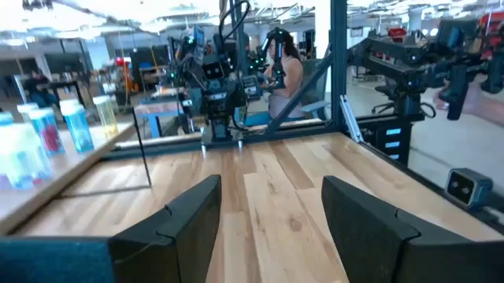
**Question:** How far does the hand have to reach forward to get level with the bottle seen at (x=72, y=111)?
**Answer:** 24.1 cm

**Question:** To get my fingers lined up with the bottle seen at (x=72, y=111), which way and how far do I move sideways?
**Answer:** left: 25.8 cm

